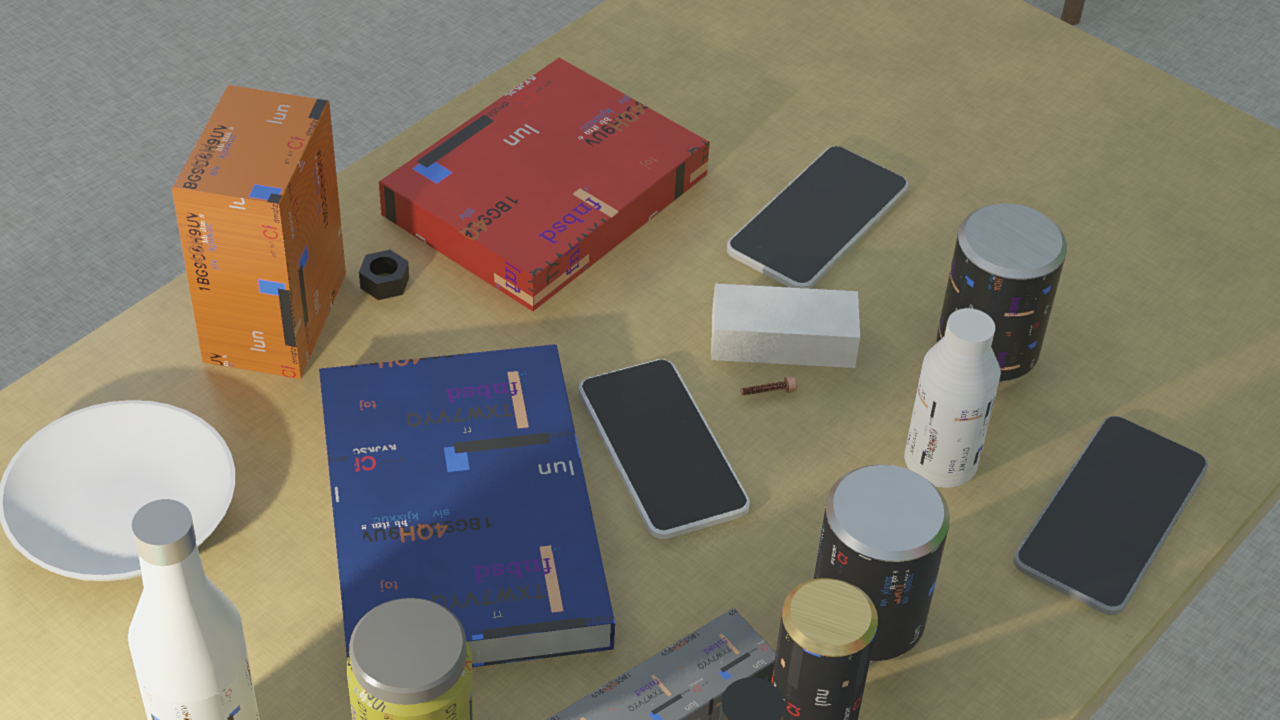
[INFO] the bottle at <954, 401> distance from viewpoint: 128 cm
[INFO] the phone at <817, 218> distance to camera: 151 cm
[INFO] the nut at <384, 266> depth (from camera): 146 cm
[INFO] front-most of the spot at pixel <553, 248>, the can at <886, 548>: the can at <886, 548>
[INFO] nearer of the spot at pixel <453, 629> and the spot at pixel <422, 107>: the spot at pixel <453, 629>
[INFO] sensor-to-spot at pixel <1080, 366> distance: 143 cm
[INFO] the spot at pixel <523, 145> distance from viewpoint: 152 cm
